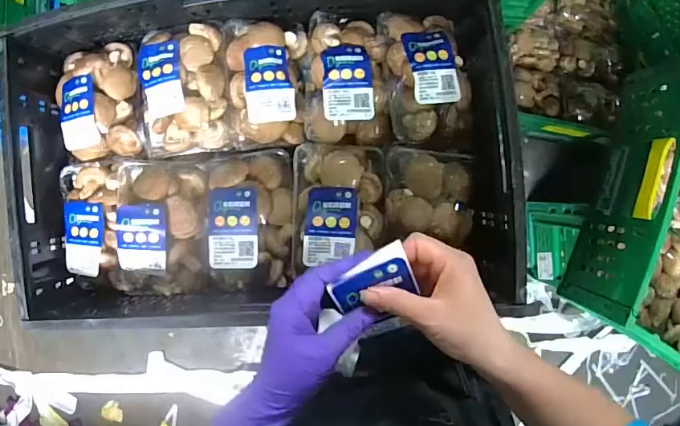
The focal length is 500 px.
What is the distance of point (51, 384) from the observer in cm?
120.2

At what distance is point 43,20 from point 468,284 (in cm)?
51.9

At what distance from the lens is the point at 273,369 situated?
0.351m

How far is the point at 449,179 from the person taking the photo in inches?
22.08

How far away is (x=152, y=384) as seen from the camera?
3.912ft

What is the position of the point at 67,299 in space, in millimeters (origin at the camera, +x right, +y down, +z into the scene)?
(-348, 105, 561)

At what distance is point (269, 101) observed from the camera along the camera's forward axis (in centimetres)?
57.8

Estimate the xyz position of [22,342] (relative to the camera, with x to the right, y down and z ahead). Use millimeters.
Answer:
(-914, 356, 1187)

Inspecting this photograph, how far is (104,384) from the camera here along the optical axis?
3.969 ft

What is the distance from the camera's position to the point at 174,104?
54.6cm

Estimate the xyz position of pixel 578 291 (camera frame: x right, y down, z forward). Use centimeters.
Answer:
(34.6, 9.3, 64.4)

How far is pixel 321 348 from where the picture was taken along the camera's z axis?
352 mm

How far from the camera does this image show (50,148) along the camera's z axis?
1.871 feet
